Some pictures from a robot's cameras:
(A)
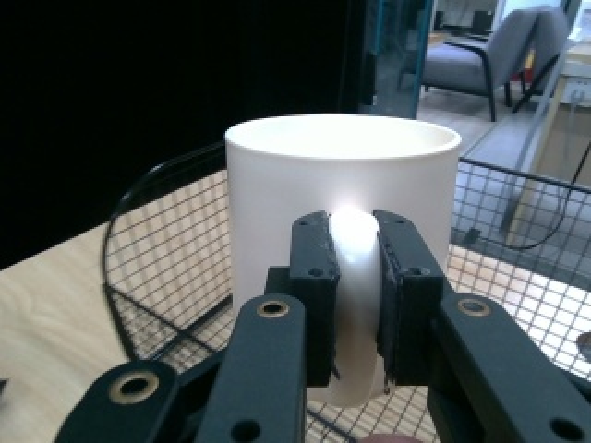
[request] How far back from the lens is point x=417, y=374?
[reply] Around 7.6 centimetres.
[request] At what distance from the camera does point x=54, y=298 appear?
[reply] Around 41.3 centimetres.
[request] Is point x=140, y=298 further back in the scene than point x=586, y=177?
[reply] No.
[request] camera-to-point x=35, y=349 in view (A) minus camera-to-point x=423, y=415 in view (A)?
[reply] Around 6.7 centimetres.
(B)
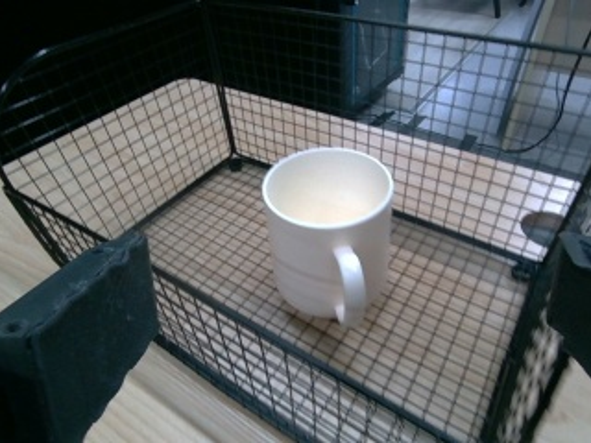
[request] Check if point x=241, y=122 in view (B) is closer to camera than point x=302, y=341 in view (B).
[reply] No.
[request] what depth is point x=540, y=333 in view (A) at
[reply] Around 35.7 centimetres.
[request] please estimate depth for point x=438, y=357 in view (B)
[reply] Around 25.8 centimetres.
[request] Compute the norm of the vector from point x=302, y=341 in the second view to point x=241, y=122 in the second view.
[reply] Around 32.9 centimetres.
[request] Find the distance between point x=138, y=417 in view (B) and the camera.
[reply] Around 25.2 centimetres.
